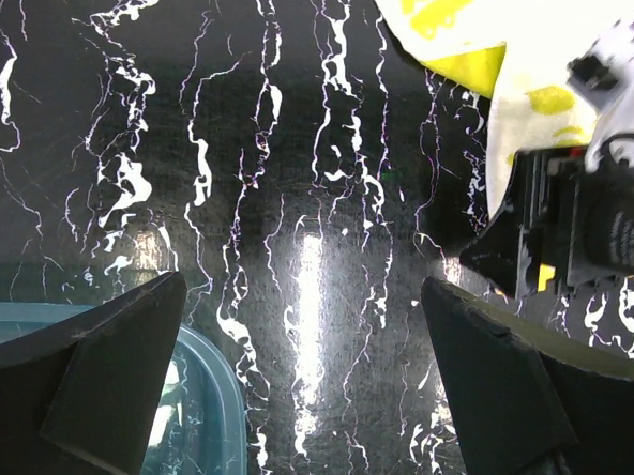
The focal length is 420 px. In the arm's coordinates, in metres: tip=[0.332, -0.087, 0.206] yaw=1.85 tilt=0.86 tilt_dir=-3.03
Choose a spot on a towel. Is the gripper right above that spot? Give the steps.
Towel: at (501, 31)
Spot straight below the gripper: (259, 248)
Offset right in the image: about 0.212 m
Offset up in the image: about 0.195 m
Image right, in the arm's axes = (cos(yaw), sin(yaw)) = (cos(1.85), sin(1.85)) = (-0.276, 0.961)
Image up, in the arm's axes = (-sin(yaw), cos(yaw)) = (-0.961, -0.276)
Move = offset right * image right + offset up * image up = 0.212 * (-0.276, 0.961) + 0.195 * (-0.961, -0.276) = (-0.246, 0.150) m
New position = tip + move = (0.332, -0.087) + (-0.246, 0.150) = (0.086, 0.063) m
Distance to move = sqrt((-0.246)^2 + 0.150^2) = 0.288 m
Lined up (within 0.02 m)? 0.288 >= 0.02, so no
